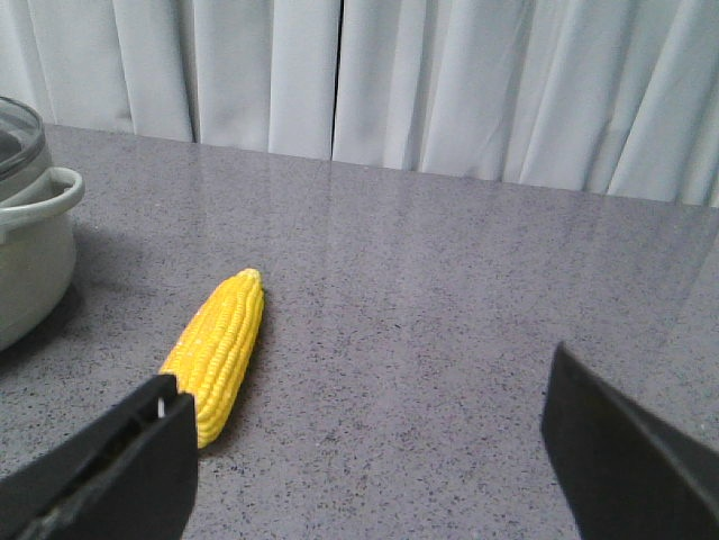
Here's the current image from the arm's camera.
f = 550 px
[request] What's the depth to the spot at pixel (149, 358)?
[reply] Depth: 418 mm.
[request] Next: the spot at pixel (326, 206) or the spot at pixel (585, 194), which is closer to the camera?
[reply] Going with the spot at pixel (326, 206).
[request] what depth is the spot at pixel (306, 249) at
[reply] I'd say 577 mm.
